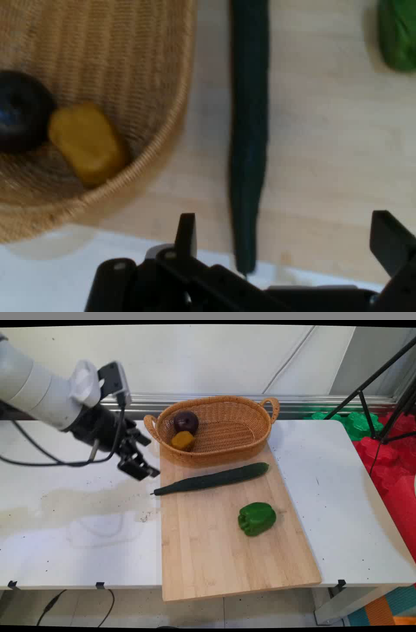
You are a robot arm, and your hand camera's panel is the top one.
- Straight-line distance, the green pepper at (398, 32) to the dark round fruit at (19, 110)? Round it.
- That's roughly 35 cm.
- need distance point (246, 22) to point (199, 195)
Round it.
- About 18 cm.
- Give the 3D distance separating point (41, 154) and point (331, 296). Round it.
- Around 37 cm.
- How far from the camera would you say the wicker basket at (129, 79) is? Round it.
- The depth is 42 cm.
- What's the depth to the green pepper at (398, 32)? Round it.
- Depth: 36 cm.
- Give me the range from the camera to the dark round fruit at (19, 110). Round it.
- That's 36 cm.
